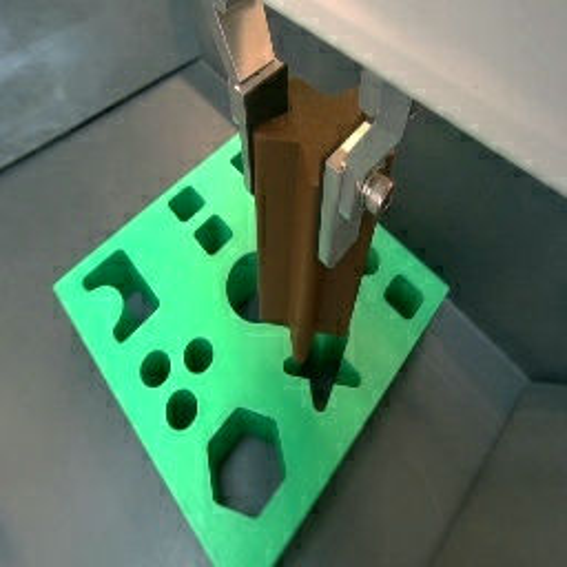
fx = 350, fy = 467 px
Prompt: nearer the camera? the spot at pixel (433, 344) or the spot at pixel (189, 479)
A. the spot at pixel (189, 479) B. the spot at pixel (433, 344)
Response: A. the spot at pixel (189, 479)

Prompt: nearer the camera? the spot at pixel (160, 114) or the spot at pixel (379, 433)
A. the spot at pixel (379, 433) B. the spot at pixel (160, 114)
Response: A. the spot at pixel (379, 433)

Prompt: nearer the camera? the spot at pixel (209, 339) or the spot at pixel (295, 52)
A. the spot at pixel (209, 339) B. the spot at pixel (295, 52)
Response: A. the spot at pixel (209, 339)

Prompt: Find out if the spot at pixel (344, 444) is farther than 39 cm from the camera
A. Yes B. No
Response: B. No

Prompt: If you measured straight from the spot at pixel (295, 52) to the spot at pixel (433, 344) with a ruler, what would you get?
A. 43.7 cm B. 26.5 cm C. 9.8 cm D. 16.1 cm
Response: B. 26.5 cm

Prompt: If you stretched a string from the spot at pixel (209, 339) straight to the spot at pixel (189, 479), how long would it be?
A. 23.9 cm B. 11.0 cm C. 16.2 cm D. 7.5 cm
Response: D. 7.5 cm

